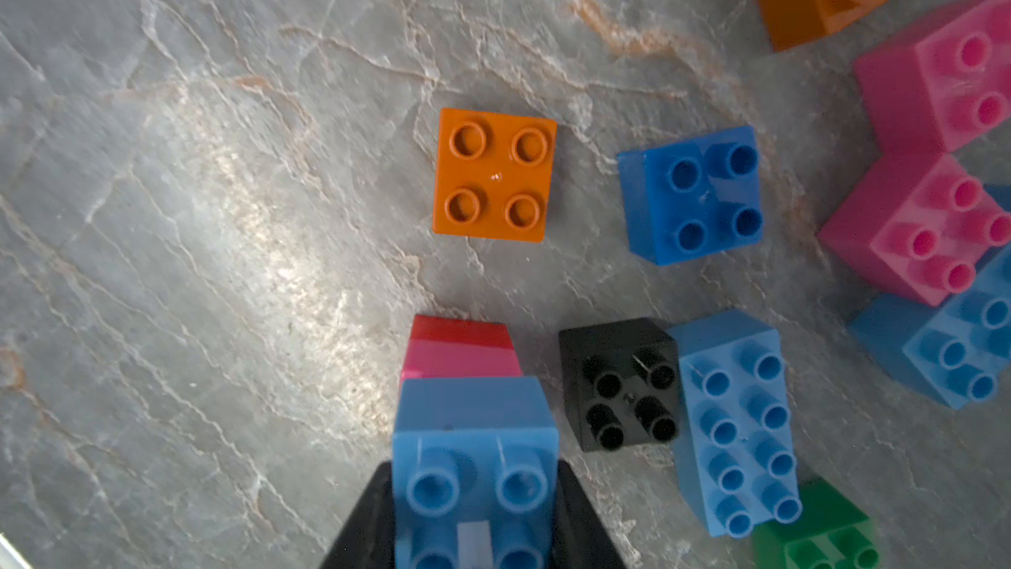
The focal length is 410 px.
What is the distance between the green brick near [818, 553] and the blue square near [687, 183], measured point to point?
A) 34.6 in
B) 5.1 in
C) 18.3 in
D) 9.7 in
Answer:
B
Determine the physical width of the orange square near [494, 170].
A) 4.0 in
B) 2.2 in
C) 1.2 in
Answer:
C
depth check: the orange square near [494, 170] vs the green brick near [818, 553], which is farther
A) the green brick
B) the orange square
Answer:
A
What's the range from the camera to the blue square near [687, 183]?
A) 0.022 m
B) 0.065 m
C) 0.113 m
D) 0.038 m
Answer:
C
